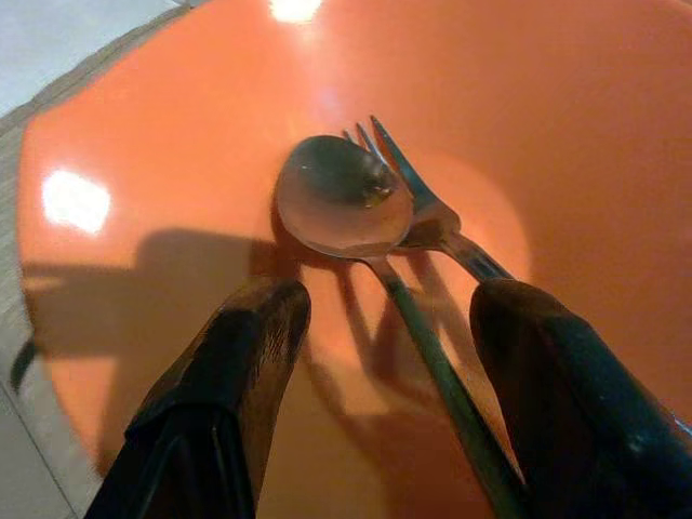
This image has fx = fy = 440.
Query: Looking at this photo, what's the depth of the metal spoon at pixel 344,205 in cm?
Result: Estimated at 15.1cm.
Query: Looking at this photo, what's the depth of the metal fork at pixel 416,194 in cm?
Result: Estimated at 15.3cm.
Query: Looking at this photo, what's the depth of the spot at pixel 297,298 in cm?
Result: Estimated at 10.0cm.
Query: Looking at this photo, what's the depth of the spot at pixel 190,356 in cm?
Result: Estimated at 6.8cm.
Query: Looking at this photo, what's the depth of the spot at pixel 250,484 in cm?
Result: Estimated at 6.6cm.
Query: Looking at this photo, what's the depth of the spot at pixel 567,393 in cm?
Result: Estimated at 6.3cm.
